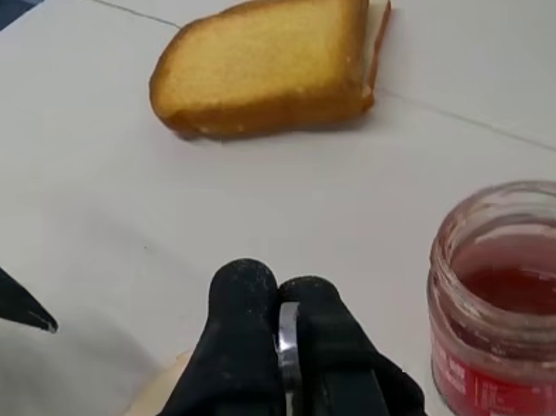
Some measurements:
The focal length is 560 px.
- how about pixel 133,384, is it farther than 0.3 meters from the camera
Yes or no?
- no
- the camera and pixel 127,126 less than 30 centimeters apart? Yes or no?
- no
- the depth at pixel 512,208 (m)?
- Pixel 512,208 sits about 0.179 meters away.
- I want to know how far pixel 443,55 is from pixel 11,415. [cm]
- Around 32.1 centimeters.
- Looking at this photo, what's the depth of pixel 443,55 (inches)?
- Its depth is about 14.3 inches.
